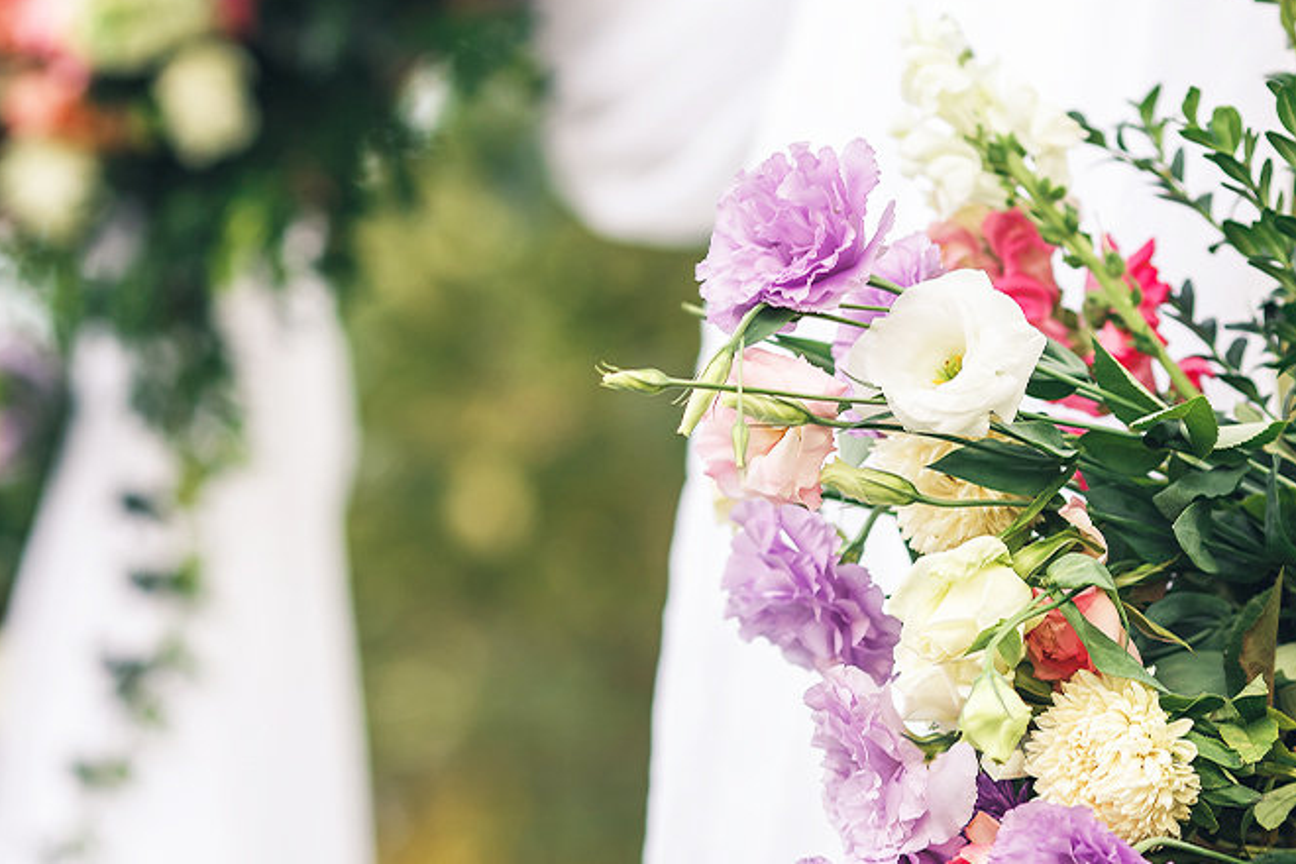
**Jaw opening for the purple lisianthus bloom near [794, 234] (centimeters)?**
8 cm

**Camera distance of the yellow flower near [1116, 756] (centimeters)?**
49 cm

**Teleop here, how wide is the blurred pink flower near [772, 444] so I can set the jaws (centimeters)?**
6 cm

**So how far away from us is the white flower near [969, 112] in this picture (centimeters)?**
63 cm

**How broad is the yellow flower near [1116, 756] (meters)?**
0.06 m

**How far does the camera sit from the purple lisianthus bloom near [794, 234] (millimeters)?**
479 mm

